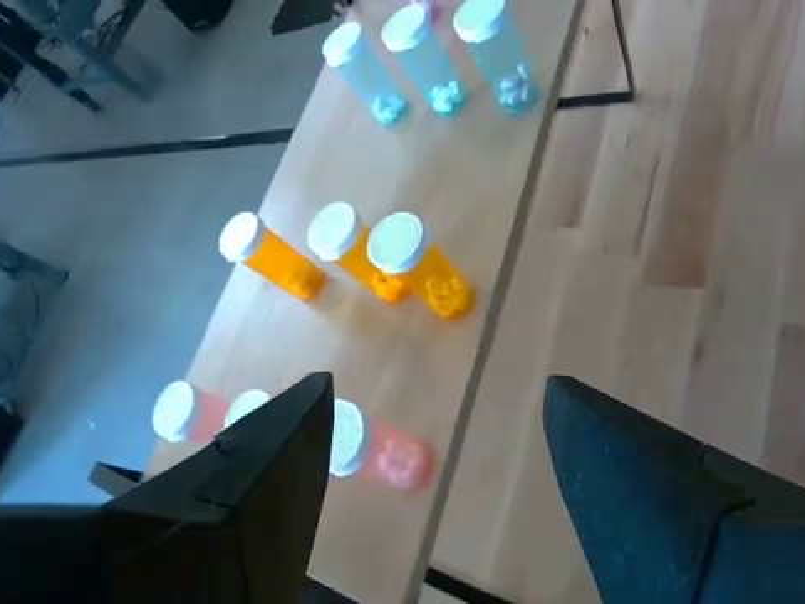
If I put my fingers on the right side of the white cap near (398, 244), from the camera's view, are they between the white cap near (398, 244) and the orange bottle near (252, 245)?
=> no
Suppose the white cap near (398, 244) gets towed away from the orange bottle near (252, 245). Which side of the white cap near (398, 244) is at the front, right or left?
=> right
